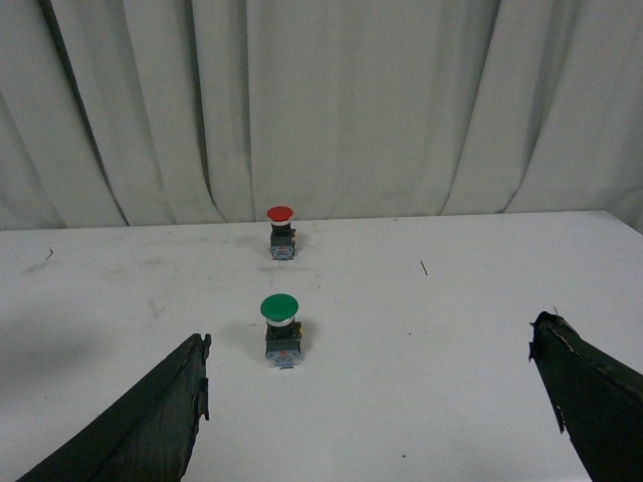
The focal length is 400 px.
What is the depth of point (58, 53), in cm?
55.2
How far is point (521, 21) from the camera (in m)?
0.528
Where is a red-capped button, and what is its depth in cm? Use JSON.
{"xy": [279, 213], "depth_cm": 58.3}
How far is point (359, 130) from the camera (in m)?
0.615
